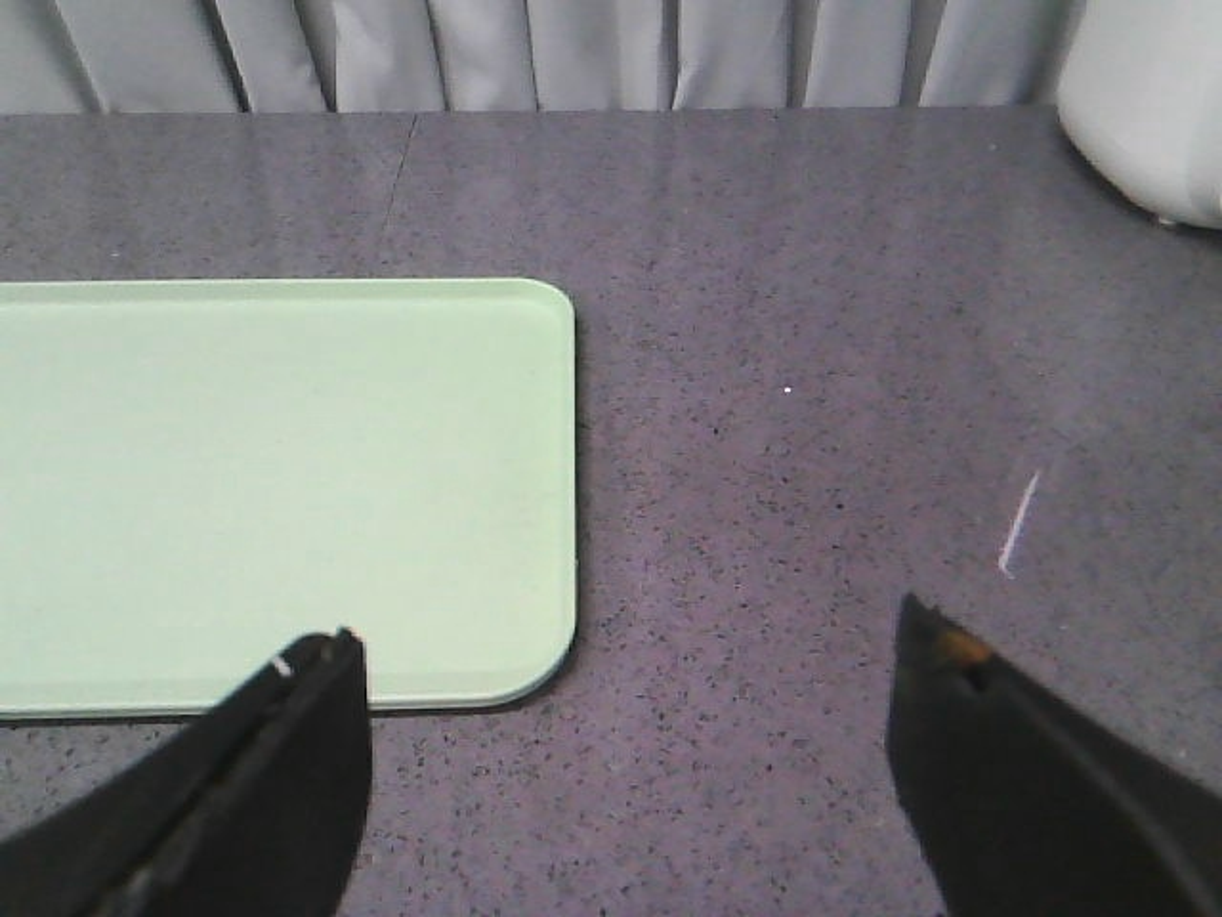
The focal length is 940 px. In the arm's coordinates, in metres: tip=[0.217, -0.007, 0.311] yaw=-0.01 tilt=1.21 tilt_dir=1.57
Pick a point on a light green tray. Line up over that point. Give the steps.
Light green tray: pixel (266, 495)
Going straight down, the gripper lands: below the image
Error right in the image ≈ -0.159 m
Error up in the image ≈ 0.228 m
Image right, in the arm's axes = (cos(yaw), sin(yaw)) = (cos(-0.01), sin(-0.01)) = (1.000, -0.010)
Image up, in the arm's axes = (-sin(yaw), cos(yaw)) = (0.010, 1.000)
Move = error right × image right + error up × image up = -0.159 × (1.000, -0.010) + 0.228 × (0.010, 1.000) = (-0.157, 0.230) m
Goal = tip + move = (0.217, -0.007) + (-0.157, 0.230) = (0.060, 0.223) m
Length of the move = √((-0.157)² + 0.230²) = 0.278 m
Lined up already (within 0.02 m)? 0.278 ≥ 0.02, so no
